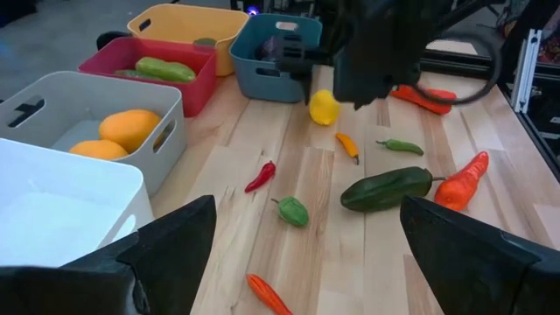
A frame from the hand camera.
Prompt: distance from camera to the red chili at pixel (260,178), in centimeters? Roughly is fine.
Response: 37 centimeters

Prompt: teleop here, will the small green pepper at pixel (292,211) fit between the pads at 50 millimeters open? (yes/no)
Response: yes

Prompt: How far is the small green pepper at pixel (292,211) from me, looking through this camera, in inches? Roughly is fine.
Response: 13 inches

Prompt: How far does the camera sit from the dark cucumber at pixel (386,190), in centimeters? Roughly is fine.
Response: 34 centimeters

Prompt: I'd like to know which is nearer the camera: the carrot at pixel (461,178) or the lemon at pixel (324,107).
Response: the carrot

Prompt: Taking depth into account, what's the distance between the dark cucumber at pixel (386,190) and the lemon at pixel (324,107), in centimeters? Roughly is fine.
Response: 16 centimeters

